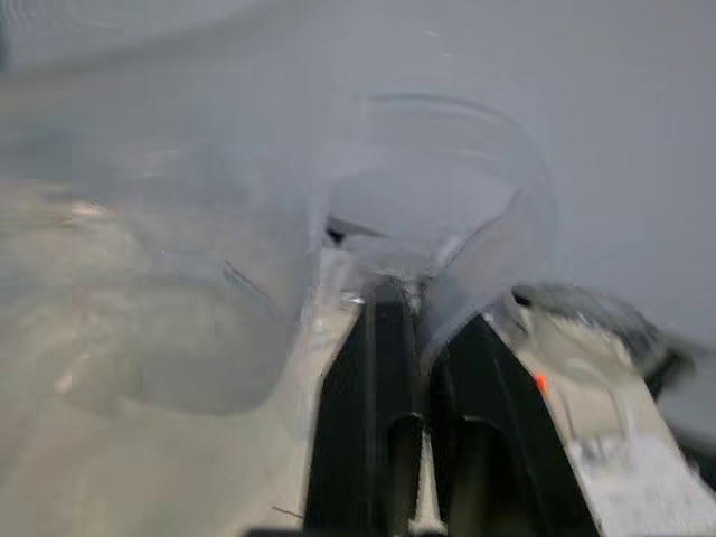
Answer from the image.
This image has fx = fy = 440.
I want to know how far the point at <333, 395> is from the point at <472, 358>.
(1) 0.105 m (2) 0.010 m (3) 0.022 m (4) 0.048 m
3
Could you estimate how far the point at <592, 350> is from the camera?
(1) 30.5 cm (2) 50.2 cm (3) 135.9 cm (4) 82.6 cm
2
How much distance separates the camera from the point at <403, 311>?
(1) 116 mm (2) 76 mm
2
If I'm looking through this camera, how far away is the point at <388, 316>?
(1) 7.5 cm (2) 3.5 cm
1
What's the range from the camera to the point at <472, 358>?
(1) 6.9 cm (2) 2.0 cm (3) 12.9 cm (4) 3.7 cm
1
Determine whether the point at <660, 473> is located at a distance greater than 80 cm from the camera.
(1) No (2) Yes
1
